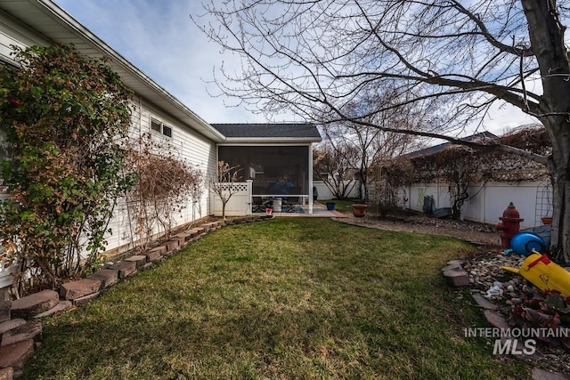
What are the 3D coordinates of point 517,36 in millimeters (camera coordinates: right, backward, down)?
(3646, -3652, -2398)

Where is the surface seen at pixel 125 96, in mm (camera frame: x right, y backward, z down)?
(-2207, -3221, -1291)

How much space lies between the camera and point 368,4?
330 cm

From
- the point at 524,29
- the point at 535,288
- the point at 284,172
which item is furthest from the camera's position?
the point at 284,172

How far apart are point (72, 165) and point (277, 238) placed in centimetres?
372

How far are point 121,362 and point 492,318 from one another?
3053 mm

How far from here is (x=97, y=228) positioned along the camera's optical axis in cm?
296

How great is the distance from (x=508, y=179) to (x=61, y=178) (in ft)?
29.7

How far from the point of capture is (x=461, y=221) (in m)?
7.66

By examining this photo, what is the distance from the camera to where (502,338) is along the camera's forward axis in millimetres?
1875

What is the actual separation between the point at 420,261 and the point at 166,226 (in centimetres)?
497

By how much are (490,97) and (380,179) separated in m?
4.59

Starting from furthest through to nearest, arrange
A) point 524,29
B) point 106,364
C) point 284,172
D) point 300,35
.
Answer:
point 284,172 > point 524,29 > point 300,35 > point 106,364

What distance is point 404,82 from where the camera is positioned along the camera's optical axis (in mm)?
3664

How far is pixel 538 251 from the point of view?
3264 millimetres

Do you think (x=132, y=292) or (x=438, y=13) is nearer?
(x=132, y=292)

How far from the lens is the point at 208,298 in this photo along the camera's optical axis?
2.55 metres

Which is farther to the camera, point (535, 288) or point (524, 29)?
point (524, 29)

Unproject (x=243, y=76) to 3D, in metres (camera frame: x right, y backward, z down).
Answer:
(-0.54, -3.03, -1.47)

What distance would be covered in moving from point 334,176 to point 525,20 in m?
17.5

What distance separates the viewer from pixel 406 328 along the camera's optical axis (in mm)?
2045

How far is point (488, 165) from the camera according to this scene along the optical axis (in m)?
6.79
